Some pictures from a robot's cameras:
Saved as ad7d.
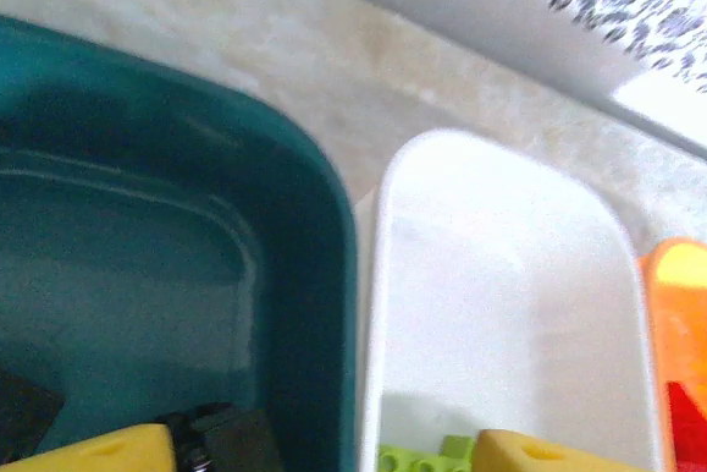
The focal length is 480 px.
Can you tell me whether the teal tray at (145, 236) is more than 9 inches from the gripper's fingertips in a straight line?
nope
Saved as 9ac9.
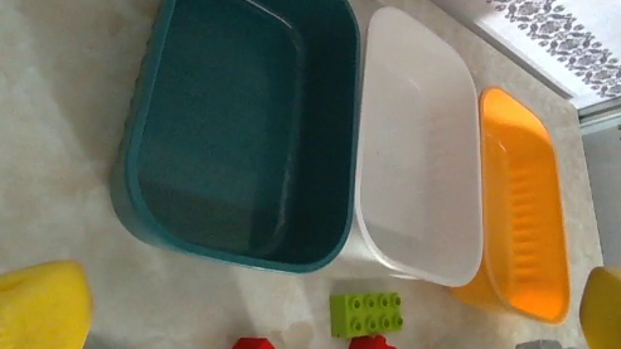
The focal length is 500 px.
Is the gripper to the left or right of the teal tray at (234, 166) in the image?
right
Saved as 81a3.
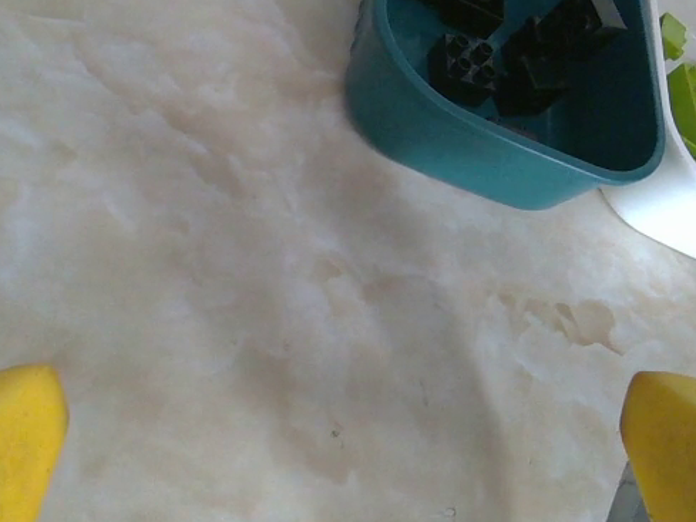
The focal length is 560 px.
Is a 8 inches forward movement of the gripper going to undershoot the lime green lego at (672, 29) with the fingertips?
yep
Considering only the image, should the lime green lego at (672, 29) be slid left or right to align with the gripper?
left
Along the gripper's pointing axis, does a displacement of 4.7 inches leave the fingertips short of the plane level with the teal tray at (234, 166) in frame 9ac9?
yep
